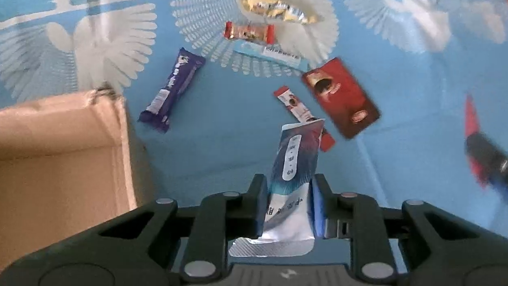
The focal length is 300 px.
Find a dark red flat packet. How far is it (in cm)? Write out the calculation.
Position in the image: (339, 96)
Endpoints: (320, 67), (364, 129)
Apparent size = sqrt((364 - 320)^2 + (129 - 67)^2) = 76 px
Actual size ≈ 11.1 cm
Depth = focal length * actual size / apparent size = 300 * 11.1 / 76 = 43.8 cm
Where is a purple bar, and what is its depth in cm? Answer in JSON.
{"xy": [173, 89], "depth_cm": 36.3}
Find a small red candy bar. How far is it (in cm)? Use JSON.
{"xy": [250, 32], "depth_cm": 43.6}
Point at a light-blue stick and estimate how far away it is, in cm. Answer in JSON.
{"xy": [268, 51], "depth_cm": 43.2}
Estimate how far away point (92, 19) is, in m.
0.350
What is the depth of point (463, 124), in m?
0.477
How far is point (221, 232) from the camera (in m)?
0.074
